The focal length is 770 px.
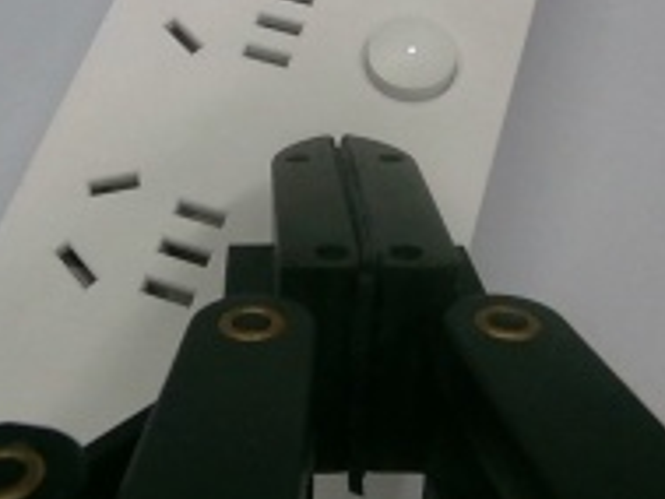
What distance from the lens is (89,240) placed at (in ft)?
0.377

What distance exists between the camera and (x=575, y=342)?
0.073 m

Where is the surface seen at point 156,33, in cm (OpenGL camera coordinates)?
(-3.0, 3.7, -12.9)

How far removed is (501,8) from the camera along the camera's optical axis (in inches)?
5.16

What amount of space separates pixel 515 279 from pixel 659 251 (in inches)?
1.10

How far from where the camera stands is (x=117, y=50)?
12.8cm

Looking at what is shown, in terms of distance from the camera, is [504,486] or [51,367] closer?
[504,486]

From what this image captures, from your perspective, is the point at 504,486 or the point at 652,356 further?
the point at 652,356

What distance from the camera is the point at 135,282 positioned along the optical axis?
113 millimetres

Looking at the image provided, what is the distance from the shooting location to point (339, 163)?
10.4 centimetres

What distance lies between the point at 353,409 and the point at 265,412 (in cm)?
2.4

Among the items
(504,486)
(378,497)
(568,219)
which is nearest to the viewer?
(504,486)

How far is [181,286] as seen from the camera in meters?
0.113

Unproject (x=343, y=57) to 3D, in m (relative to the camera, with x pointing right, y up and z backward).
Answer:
(0.002, 0.032, -0.127)

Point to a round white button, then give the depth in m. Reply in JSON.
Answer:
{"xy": [413, 54], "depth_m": 0.125}

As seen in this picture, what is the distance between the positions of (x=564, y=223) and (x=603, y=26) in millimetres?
48

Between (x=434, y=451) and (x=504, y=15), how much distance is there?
7.9 cm

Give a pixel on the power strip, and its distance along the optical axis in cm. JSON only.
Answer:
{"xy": [121, 261], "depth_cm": 11.4}

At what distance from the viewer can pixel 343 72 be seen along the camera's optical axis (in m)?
0.126
